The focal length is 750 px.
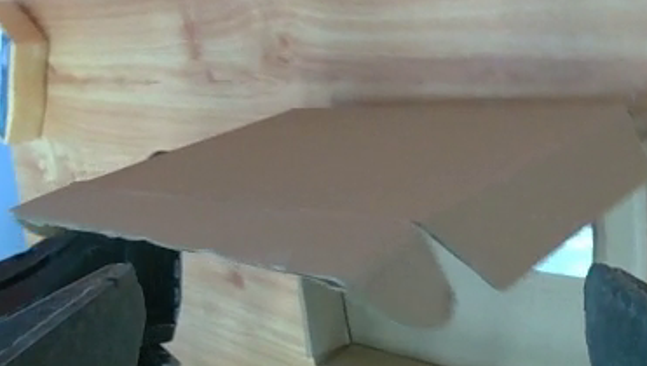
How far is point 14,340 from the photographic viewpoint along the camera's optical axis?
102 mm

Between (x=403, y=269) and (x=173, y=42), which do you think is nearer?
(x=403, y=269)

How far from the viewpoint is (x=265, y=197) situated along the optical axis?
244 millimetres

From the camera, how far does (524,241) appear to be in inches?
8.14

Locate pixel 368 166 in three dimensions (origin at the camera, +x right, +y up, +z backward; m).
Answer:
(0.016, 0.006, -0.260)

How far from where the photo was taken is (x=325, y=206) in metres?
0.218

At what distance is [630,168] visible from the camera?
25.6 cm

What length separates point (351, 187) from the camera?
23.8 centimetres

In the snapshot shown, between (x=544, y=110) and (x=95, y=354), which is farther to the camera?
(x=544, y=110)

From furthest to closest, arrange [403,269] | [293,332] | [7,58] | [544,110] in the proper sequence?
[7,58] > [293,332] > [544,110] > [403,269]

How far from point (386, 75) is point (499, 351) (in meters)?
0.154

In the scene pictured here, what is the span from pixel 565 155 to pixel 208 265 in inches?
14.24

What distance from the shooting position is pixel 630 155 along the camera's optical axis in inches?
10.20

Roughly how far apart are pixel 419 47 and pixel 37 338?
0.300m

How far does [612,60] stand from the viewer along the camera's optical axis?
305 mm

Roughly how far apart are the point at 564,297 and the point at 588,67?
10.7 centimetres

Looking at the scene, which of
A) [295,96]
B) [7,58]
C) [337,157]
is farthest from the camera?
[7,58]

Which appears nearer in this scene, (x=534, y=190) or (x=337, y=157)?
(x=534, y=190)

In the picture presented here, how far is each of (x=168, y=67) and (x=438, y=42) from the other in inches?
9.33

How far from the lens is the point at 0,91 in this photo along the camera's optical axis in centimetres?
66.3

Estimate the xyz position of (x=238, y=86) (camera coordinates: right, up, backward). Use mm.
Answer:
(-54, 62, -484)

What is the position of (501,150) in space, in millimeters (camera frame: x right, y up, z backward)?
(60, 11, -250)

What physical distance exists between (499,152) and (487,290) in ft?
0.480
